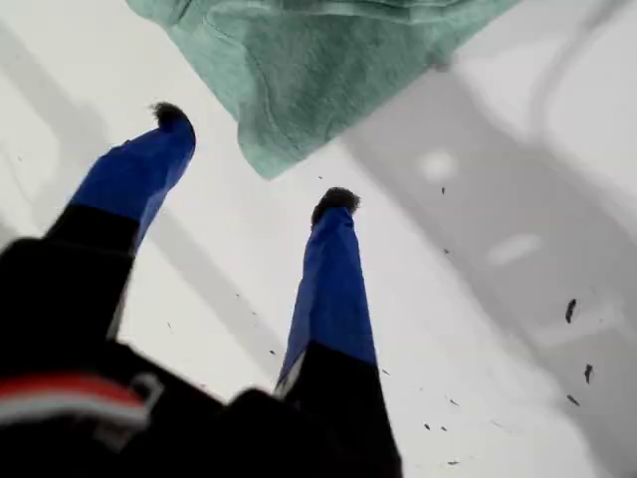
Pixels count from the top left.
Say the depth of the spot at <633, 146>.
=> That's 0.141 m.
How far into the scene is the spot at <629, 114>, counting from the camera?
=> Close to 0.137 m.
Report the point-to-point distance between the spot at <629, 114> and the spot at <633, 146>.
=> Somewhere around 0.010 m.
